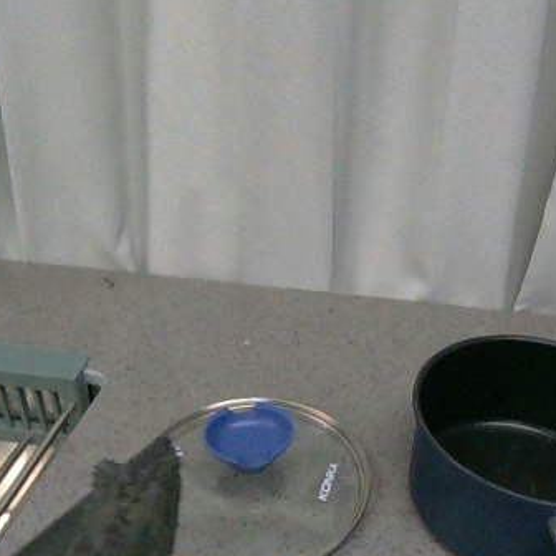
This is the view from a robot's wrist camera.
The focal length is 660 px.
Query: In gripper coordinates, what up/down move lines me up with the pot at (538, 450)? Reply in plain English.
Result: You'd move 0.270 metres down.
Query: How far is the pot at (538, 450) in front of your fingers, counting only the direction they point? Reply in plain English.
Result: Something like 0.331 metres.
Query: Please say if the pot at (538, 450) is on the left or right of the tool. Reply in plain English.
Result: That's right.
